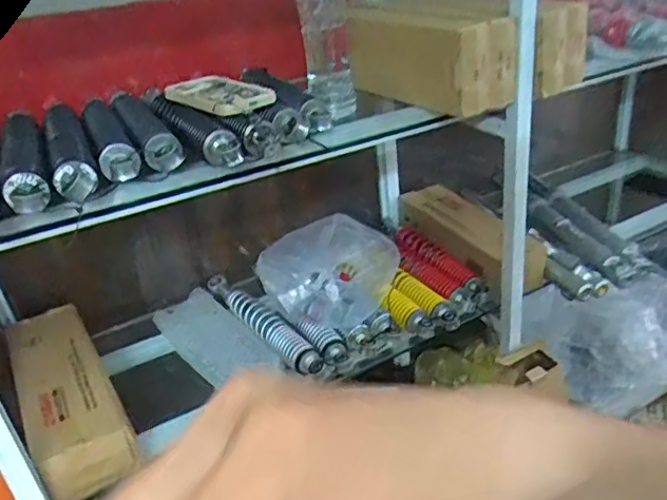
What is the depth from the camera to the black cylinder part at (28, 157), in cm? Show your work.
Opposite edges: (12, 114), (30, 214)
Real size parallel to the image plane ≈ 11.6 cm
Apparent size = √((30 − 12)² + (214 − 114)²) = 102 px
Focal length ≈ 590 px
Distance = focal length × real size / apparent size = 590 × 11.6 / 102 = 67.1 cm
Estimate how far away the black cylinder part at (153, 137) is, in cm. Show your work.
Opposite edges: (121, 92), (173, 170)
Real size parallel to the image plane ≈ 11.7 cm
Apparent size = √((173 − 121)² + (170 − 92)²) = 94 px
Distance = focal length × real size / apparent size = 590 × 11.7 / 94 = 73.4 cm
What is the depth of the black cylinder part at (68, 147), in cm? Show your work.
Opposite edges: (56, 105), (81, 203)
Real size parallel to the image plane ≈ 12.3 cm
Apparent size = √((81 − 56)² + (203 − 105)²) = 101 px
Distance = focal length × real size / apparent size = 590 × 12.3 / 101 = 71.9 cm
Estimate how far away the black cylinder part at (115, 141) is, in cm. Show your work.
Opposite edges: (87, 104), (131, 180)
Real size parallel to the image plane ≈ 10.6 cm
Apparent size = √((131 − 87)² + (180 − 104)²) = 88 px
Distance = focal length × real size / apparent size = 590 × 10.6 / 88 = 71.1 cm
